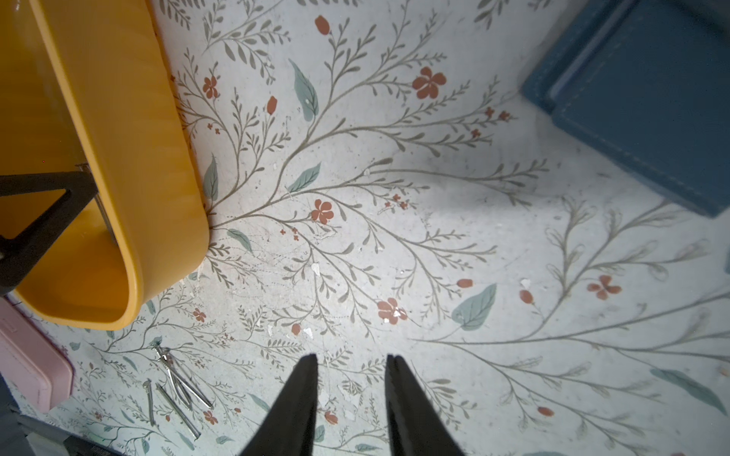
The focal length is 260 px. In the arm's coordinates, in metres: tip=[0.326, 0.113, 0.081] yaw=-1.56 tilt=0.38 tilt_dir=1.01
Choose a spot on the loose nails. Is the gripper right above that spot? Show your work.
Loose nails: at (164, 356)
Where the gripper would land: (393, 279)
Gap right in the picture ≈ -0.235 m
Gap up in the picture ≈ -0.122 m
Picture right, in the arm's axes = (cos(yaw), sin(yaw)) = (cos(-1.56), sin(-1.56)) = (0.011, -1.000)
Picture up, in the arm's axes = (-sin(yaw), cos(yaw)) = (1.000, 0.011)
Move = gap right * picture right + gap up * picture up = -0.235 * (0.011, -1.000) + (-0.122) * (1.000, 0.011) = (-0.125, 0.234) m
Goal = tip + move = (0.326, 0.113) + (-0.125, 0.234) = (0.201, 0.347) m
Length of the move = sqrt((-0.125)^2 + 0.234^2) = 0.265 m
Lined up (within 0.02 m)? 0.265 >= 0.02, so no
